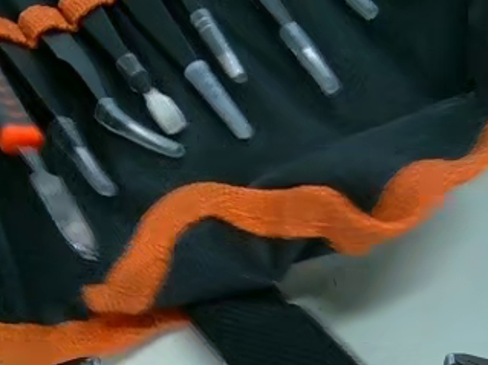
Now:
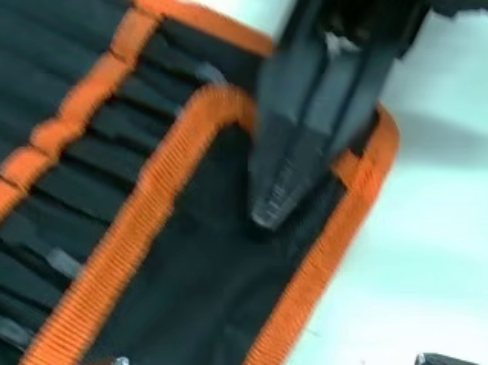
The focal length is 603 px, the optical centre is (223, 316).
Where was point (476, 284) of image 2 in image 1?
out of view
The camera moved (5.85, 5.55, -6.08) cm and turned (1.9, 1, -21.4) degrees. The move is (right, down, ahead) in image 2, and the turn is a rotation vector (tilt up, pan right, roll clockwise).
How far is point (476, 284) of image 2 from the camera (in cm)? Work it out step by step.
Match in image 1: out of view, so can't triangulate
Estimated depth ~ 17.8 cm
